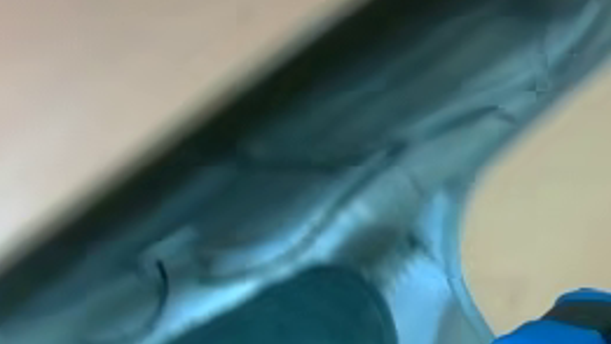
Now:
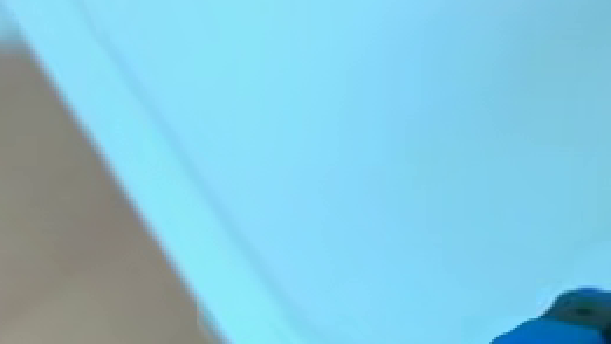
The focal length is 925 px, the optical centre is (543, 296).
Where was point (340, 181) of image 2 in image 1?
out of view
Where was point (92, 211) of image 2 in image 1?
out of view
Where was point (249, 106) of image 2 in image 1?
out of view
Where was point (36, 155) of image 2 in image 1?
out of view
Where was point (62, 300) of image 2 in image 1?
out of view
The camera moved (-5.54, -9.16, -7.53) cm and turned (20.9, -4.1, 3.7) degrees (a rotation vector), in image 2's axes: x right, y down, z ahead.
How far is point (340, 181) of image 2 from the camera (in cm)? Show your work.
In image 1: out of view, so can't triangulate
Depth ≈ 26.0 cm
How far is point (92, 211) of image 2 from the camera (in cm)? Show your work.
In image 1: out of view, so can't triangulate
Depth ≈ 53.3 cm
